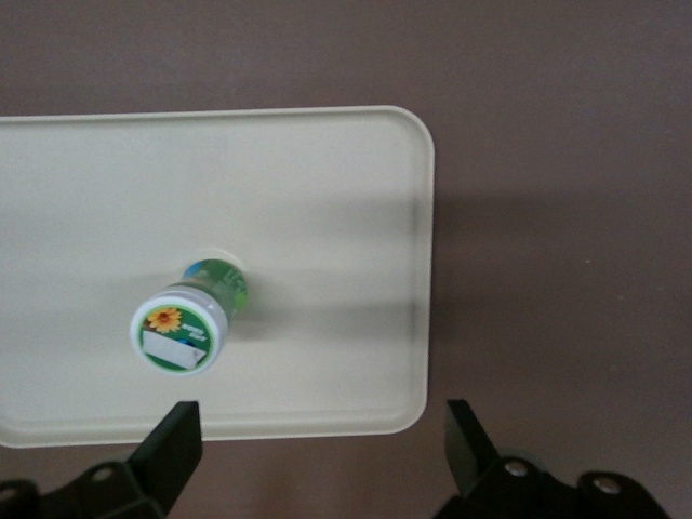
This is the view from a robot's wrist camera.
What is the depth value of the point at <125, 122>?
Approximately 293 millimeters
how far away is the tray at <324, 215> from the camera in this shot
Approximately 316 millimeters
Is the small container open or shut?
Shut
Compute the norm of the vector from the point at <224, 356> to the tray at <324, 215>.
Approximately 147 millimeters
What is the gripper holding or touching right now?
Nothing
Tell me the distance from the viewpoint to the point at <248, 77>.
Approximately 288 millimeters
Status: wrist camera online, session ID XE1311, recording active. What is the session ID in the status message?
XE1311
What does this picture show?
A small green container with a white lid stands on a cream tray on a brown surface, with two black gripper fingers at the bottom edge.
